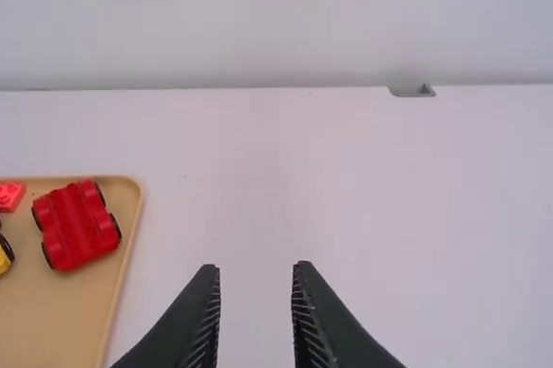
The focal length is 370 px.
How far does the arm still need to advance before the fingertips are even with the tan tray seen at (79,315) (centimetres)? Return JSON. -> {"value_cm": 13.3}
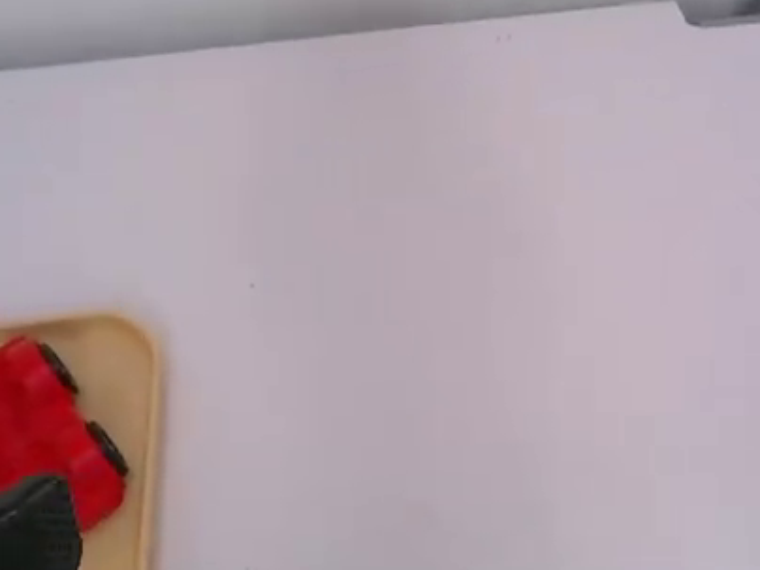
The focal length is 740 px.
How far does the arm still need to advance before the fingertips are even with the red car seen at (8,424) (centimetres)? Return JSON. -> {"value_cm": 16.4}
